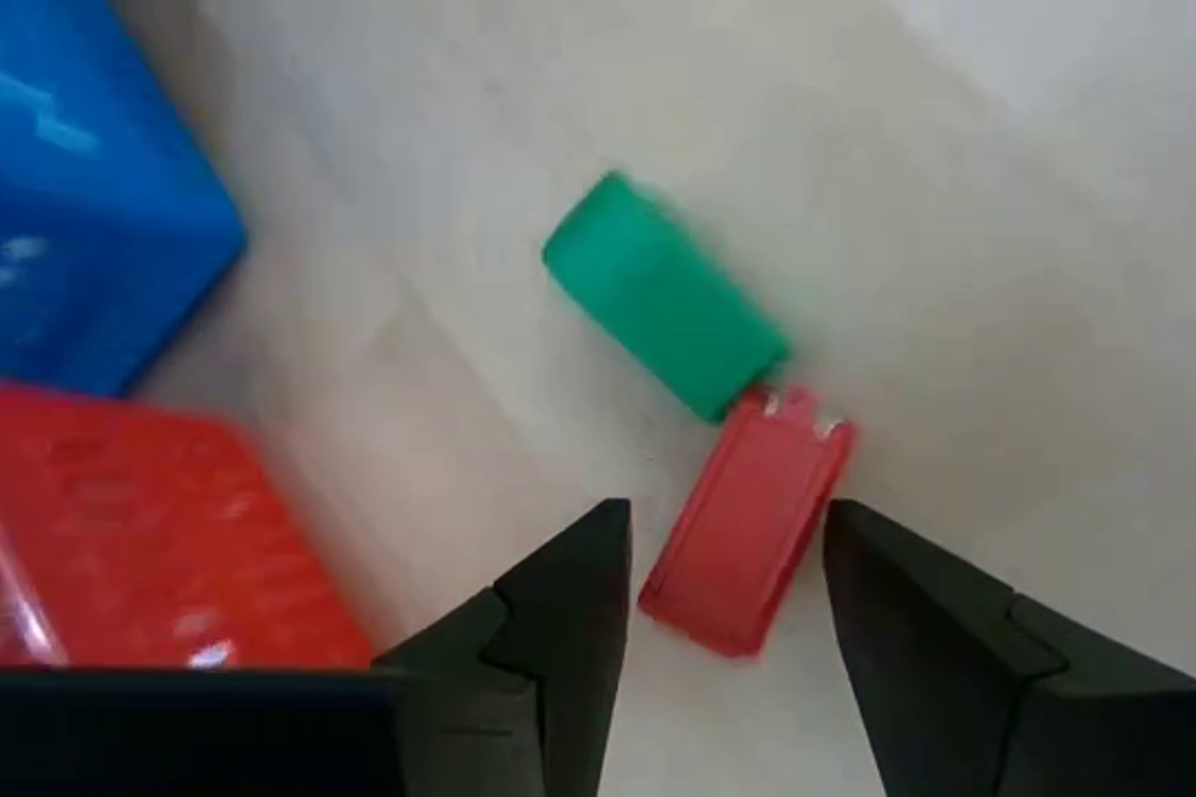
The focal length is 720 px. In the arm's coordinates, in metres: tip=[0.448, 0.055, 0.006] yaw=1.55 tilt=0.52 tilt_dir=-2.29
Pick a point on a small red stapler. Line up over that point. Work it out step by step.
Small red stapler: at (747, 523)
Spot straight below the gripper: (726, 530)
Gap right in the picture ≈ 0.005 m
Gap up in the picture ≈ 0.003 m
Picture right, in the arm's axes = (cos(yaw), sin(yaw)) = (cos(1.55), sin(1.55)) = (0.021, 1.000)
Picture up, in the arm's axes = (-sin(yaw), cos(yaw)) = (-1.000, 0.021)
Move = gap right * picture right + gap up * picture up = 0.005 * (0.021, 1.000) + 0.003 * (-1.000, 0.021) = (-0.003, 0.005) m
New position = tip + move = (0.448, 0.055) + (-0.003, 0.005) = (0.445, 0.060) m
Length of the move = sqrt((-0.003)^2 + 0.005^2) = 0.006 m
Lined up before moving (within 0.02 m)? 0.006 < 0.02, so yes
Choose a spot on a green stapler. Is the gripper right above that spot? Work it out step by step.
Green stapler: at (663, 299)
Spot straight below the gripper: (726, 530)
Gap right in the picture ≈ -0.007 m
Gap up in the picture ≈ 0.035 m
Picture right, in the arm's axes = (cos(yaw), sin(yaw)) = (cos(1.55), sin(1.55)) = (0.021, 1.000)
Picture up, in the arm's axes = (-sin(yaw), cos(yaw)) = (-1.000, 0.021)
Move = gap right * picture right + gap up * picture up = -0.007 * (0.021, 1.000) + 0.035 * (-1.000, 0.021) = (-0.035, -0.006) m
New position = tip + move = (0.448, 0.055) + (-0.035, -0.006) = (0.413, 0.049) m
Length of the move = sqrt((-0.035)^2 + (-0.006)^2) = 0.036 m
Lined up (within 0.02 m)? 0.036 >= 0.02, so no
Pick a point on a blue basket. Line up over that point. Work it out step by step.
Blue basket: at (58, 200)
Spot straight below the gripper: (726, 530)
Gap right in the picture ≈ -0.096 m
Gap up in the picture ≈ 0.051 m
Picture right, in the arm's axes = (cos(yaw), sin(yaw)) = (cos(1.55), sin(1.55)) = (0.021, 1.000)
Picture up, in the arm's axes = (-sin(yaw), cos(yaw)) = (-1.000, 0.021)
Move = gap right * picture right + gap up * picture up = -0.096 * (0.021, 1.000) + 0.051 * (-1.000, 0.021) = (-0.053, -0.095) m
New position = tip + move = (0.448, 0.055) + (-0.053, -0.095) = (0.395, -0.040) m
Length of the move = sqrt((-0.053)^2 + (-0.095)^2) = 0.109 m
Lined up before moving (within 0.02 m)? 0.109 >= 0.02, so no
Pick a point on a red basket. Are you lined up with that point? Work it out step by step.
Red basket: at (122, 532)
Spot straight below the gripper: (726, 530)
Gap right in the picture ≈ -0.090 m
Gap up in the picture ≈ -0.001 m
Picture right, in the arm's axes = (cos(yaw), sin(yaw)) = (cos(1.55), sin(1.55)) = (0.021, 1.000)
Picture up, in the arm's axes = (-sin(yaw), cos(yaw)) = (-1.000, 0.021)
Move = gap right * picture right + gap up * picture up = -0.090 * (0.021, 1.000) + (-0.001) * (-1.000, 0.021) = (-0.001, -0.090) m
New position = tip + move = (0.448, 0.055) + (-0.001, -0.090) = (0.447, -0.035) m
Length of the move = sqrt((-0.001)^2 + (-0.090)^2) = 0.090 m
Lined up (within 0.02 m)? 0.090 >= 0.02, so no
